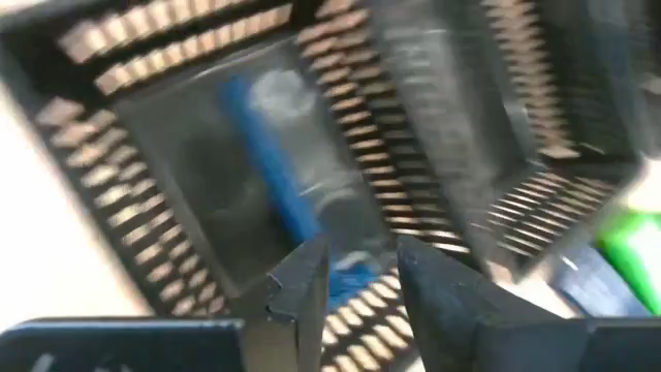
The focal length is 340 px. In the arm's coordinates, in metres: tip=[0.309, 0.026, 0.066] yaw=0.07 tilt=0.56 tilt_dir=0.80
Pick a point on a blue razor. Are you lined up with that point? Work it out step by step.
Blue razor: pixel (275, 177)
Where the gripper would land: (305, 231)
Error right in the image ≈ -0.013 m
Error up in the image ≈ 0.026 m
Image right, in the arm's axes = (cos(yaw), sin(yaw)) = (cos(0.07), sin(0.07)) = (0.998, 0.070)
Image up, in the arm's axes = (-sin(yaw), cos(yaw)) = (-0.070, 0.998)
Move = error right × image right + error up × image up = -0.013 × (0.998, 0.070) + 0.026 × (-0.070, 0.998) = (-0.015, 0.025) m
New position = tip + move = (0.309, 0.026) + (-0.015, 0.025) = (0.294, 0.051) m
Length of the move = √((-0.015)² + 0.025²) = 0.029 m
Lined up (within 0.02 m)? 0.029 ≥ 0.02, so no
